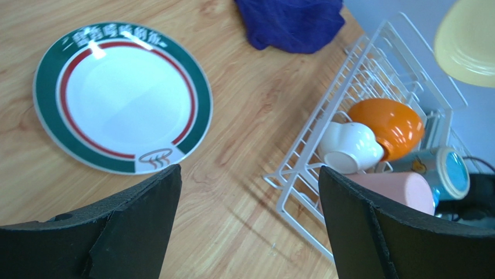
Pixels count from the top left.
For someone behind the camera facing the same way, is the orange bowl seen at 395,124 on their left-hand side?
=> No.
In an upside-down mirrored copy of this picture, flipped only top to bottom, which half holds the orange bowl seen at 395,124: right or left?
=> Right.
